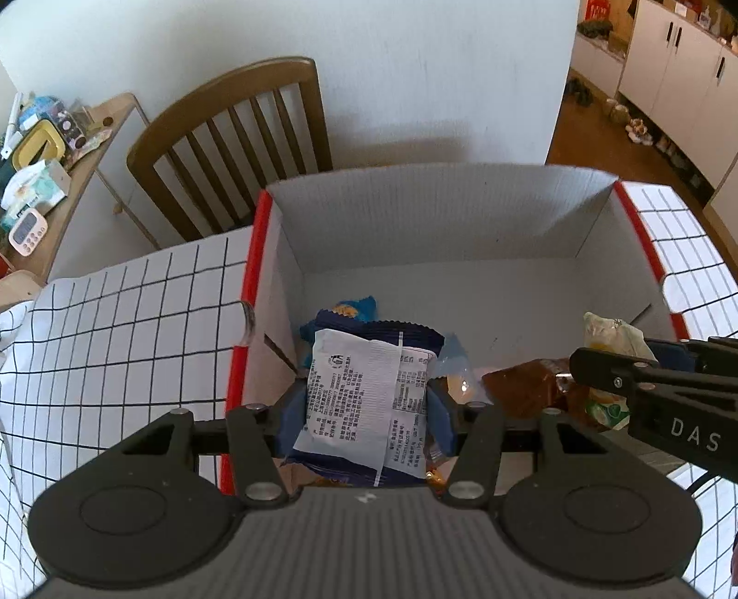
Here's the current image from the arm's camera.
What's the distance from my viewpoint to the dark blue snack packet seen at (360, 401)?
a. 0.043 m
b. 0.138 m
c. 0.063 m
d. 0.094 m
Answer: b
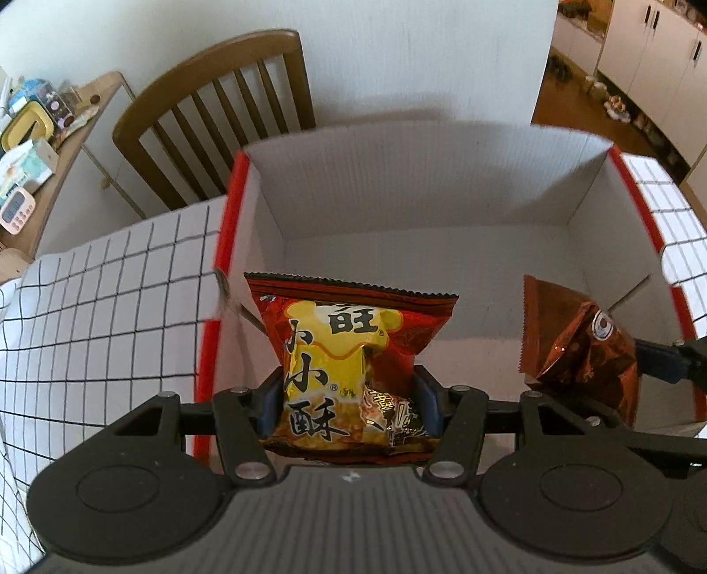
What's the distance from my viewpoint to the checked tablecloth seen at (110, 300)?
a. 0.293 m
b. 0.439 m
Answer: a
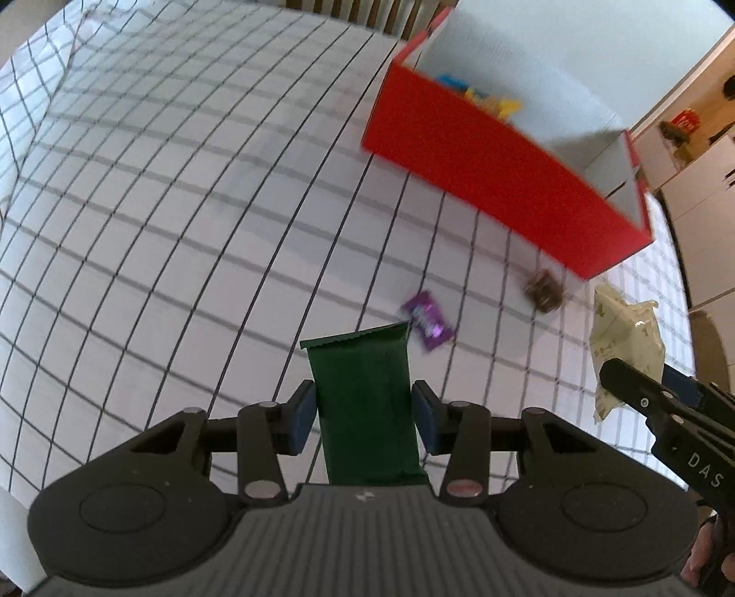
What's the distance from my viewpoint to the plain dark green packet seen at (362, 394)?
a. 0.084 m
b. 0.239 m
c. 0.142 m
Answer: c
